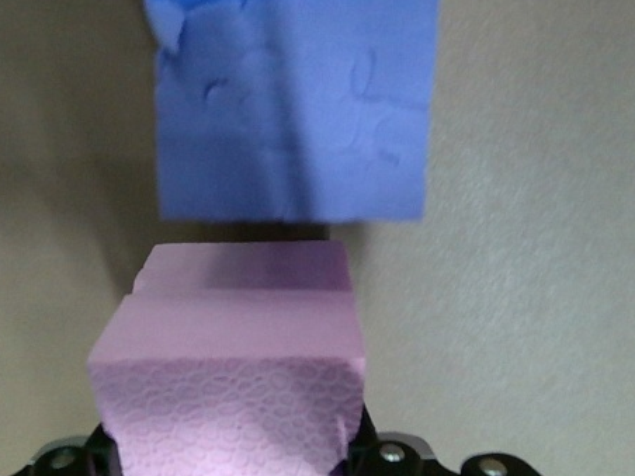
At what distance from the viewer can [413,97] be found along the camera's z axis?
11.2cm

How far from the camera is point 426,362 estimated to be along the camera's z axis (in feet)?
0.653

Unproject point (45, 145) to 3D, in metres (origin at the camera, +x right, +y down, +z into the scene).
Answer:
(-0.091, -0.031, 0.174)

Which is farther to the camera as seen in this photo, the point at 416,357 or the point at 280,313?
the point at 416,357

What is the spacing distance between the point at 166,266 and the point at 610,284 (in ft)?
0.474

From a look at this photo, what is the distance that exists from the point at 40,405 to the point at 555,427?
0.636ft

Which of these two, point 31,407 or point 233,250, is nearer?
point 233,250

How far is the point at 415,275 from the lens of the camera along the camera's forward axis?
0.617 feet

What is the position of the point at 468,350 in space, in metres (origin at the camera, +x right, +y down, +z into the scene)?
(0.052, 0.039, 0.197)

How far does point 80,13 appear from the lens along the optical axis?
161 millimetres

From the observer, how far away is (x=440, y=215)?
0.181 metres

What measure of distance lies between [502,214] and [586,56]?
0.174 ft

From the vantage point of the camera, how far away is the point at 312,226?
182 mm

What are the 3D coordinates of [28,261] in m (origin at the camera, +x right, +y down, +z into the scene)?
(-0.104, 0.009, 0.188)

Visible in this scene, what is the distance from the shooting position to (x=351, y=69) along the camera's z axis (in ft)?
0.360

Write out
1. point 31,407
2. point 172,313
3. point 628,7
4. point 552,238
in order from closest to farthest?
1. point 172,313
2. point 628,7
3. point 552,238
4. point 31,407

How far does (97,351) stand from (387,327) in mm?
107

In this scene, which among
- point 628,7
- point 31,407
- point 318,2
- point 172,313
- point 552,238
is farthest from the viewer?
point 31,407

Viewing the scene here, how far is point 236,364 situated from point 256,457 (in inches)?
1.00

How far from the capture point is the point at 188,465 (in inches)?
4.94

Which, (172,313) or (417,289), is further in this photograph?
(417,289)

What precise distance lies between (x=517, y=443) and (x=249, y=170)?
15.6 centimetres

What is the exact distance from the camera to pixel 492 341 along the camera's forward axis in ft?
0.642
